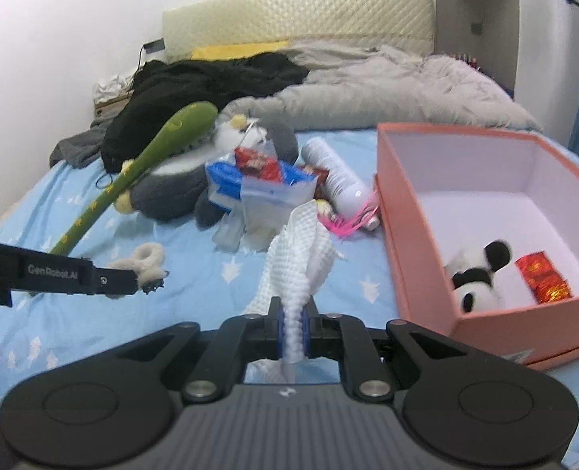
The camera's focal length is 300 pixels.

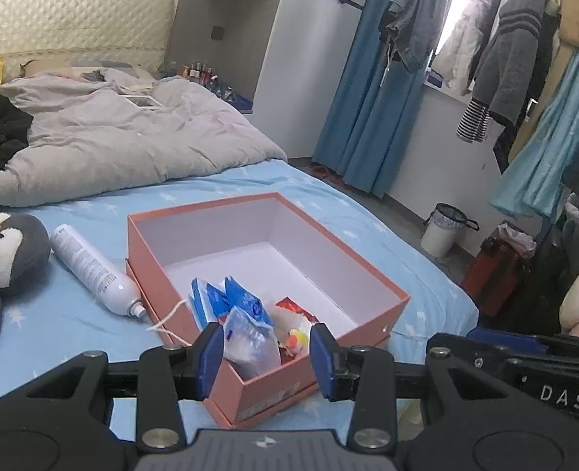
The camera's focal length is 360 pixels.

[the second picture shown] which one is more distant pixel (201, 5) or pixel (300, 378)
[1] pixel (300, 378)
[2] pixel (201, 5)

[2] pixel (201, 5)

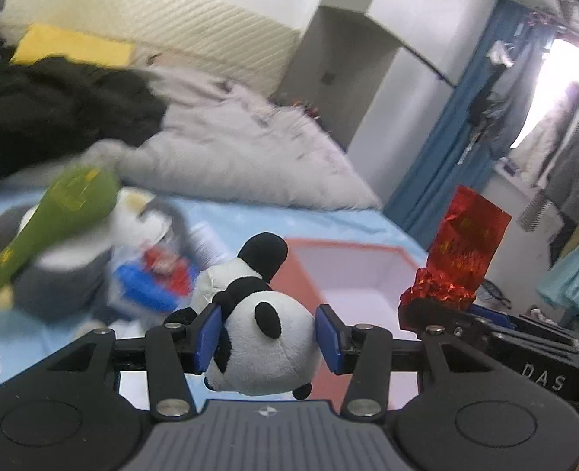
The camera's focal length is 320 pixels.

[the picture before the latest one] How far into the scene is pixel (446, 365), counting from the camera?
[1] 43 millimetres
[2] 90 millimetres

[2] 90 millimetres

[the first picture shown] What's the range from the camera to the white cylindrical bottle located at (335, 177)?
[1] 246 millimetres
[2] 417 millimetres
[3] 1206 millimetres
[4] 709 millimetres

[2] 417 millimetres

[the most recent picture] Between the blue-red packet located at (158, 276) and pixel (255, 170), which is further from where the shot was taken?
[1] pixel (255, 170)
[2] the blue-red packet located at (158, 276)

[1] pixel (255, 170)

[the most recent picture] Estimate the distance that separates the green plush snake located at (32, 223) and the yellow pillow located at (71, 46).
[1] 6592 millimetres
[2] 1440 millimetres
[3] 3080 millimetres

[2] 1440 millimetres

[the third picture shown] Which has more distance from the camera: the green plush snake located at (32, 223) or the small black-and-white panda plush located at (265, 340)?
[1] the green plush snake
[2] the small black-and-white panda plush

[1] the green plush snake

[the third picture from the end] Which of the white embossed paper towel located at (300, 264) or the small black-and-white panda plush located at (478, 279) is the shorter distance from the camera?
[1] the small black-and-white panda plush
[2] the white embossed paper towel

[2] the white embossed paper towel

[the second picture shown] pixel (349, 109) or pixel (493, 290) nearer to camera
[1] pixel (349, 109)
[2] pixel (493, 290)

[2] pixel (493, 290)

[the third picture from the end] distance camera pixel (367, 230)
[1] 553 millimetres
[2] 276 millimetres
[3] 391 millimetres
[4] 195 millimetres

[3] 391 millimetres

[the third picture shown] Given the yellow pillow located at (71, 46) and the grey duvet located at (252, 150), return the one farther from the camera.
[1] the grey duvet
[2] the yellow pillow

[2] the yellow pillow

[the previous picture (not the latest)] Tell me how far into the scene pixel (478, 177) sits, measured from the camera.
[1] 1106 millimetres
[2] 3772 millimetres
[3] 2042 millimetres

[3] 2042 millimetres

